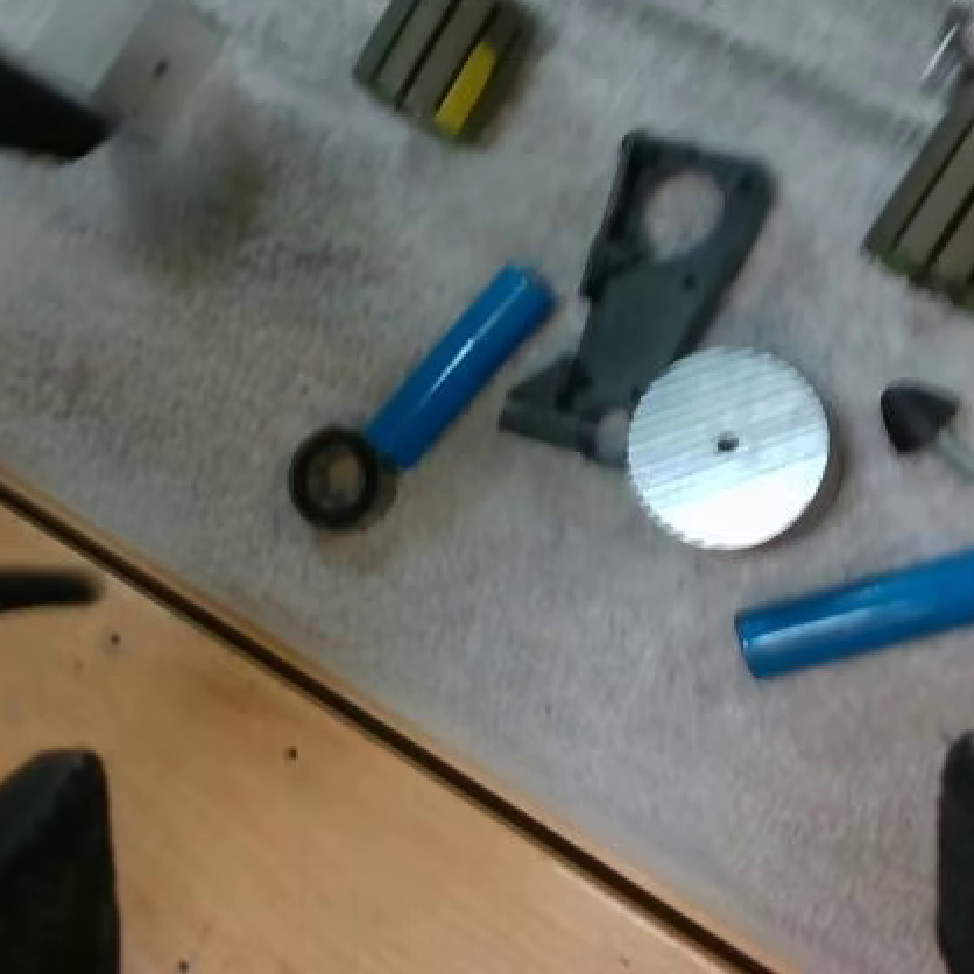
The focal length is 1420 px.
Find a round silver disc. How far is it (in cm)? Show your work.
Pixel: (728, 436)
Endpoints: (627, 449), (830, 449)
Size in pixels = 830 - 627 = 203 px
Real size ≈ 4.9 cm
Distance = focal length · real size / size in pixels = 1420 · 4.9 / 203 = 34.3 cm
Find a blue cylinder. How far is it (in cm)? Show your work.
Pixel: (812, 630)
Endpoints: (867, 579), (885, 646)
Size in pixels = √((885 - 867)² + (646 - 579)²) = 69 px
Real size ≈ 1.7 cm
Distance = focal length · real size / size in pixels = 1420 · 1.7 / 69 = 35.0 cm
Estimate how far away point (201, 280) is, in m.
0.449
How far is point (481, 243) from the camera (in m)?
0.417
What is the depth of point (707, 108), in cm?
39.9
